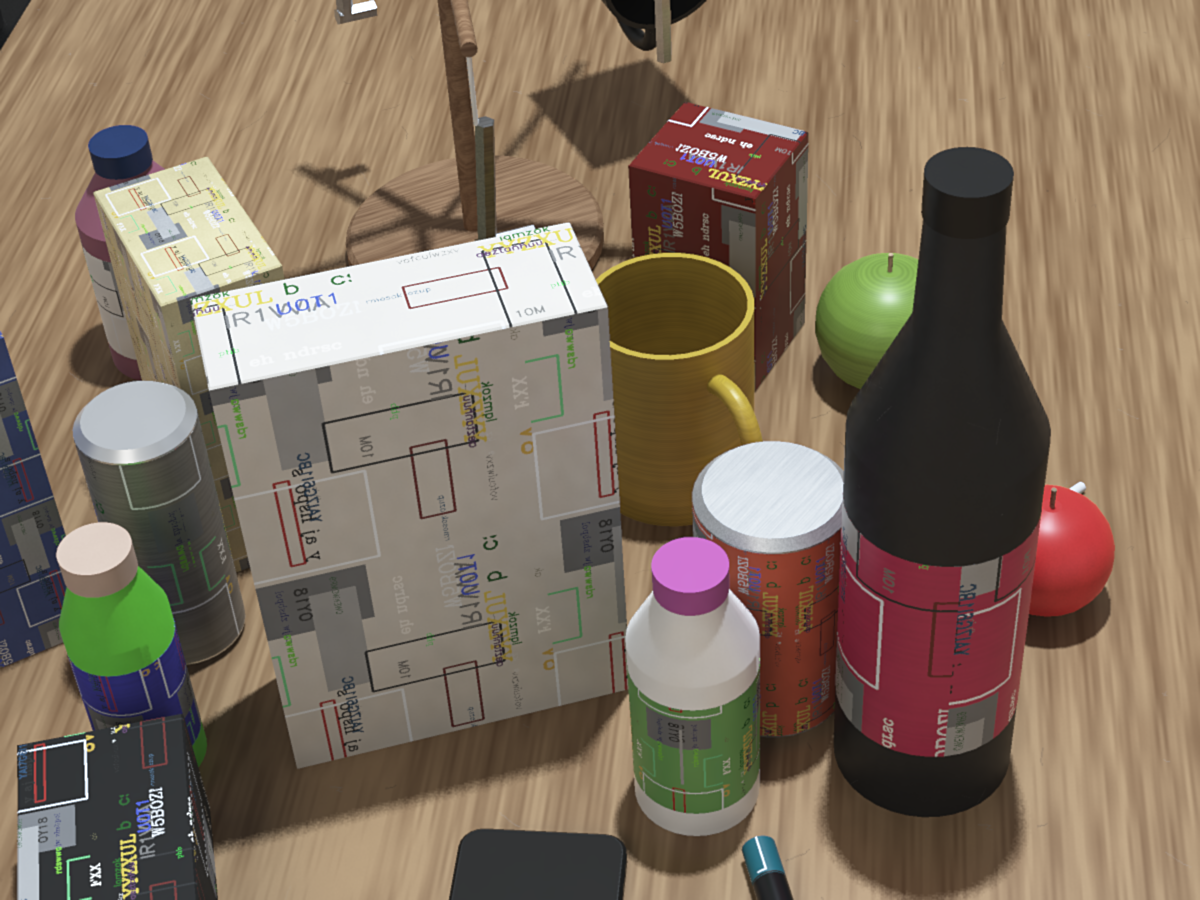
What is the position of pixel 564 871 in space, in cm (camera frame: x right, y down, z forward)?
(-1.5, 17.3, 85.0)

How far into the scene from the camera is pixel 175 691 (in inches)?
34.52

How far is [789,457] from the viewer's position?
861 millimetres

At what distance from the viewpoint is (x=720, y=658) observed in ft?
2.646

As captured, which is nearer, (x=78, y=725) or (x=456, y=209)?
(x=78, y=725)

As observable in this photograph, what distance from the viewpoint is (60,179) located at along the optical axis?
49.59 inches

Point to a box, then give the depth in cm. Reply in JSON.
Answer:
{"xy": [426, 487], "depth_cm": 82.1}

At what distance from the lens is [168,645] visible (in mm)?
863

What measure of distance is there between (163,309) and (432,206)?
32.9 cm

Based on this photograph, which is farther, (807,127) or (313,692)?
(807,127)

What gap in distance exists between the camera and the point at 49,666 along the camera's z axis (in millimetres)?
961

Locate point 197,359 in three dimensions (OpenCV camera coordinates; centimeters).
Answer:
(-17.8, -4.0, 91.3)

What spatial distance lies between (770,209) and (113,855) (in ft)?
1.462

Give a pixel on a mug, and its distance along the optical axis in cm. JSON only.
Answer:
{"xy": [681, 390], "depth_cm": 95.1}

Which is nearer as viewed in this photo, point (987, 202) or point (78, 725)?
point (987, 202)

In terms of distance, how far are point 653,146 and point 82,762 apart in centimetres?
41.5

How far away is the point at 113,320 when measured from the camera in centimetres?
108.9

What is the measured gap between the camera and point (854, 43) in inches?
52.31

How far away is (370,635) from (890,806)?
0.230 m
